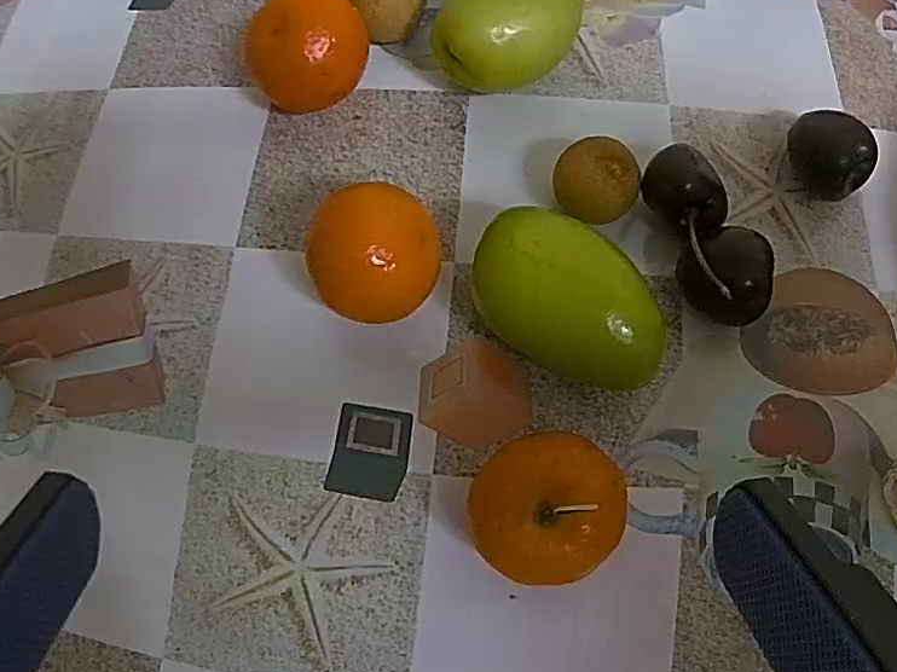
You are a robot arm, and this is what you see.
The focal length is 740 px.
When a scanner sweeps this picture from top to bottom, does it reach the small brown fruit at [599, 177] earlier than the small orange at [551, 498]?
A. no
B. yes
B
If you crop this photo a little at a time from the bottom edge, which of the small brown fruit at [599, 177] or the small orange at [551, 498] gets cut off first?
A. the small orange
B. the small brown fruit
A
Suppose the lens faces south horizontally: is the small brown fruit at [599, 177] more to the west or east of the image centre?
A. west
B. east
A
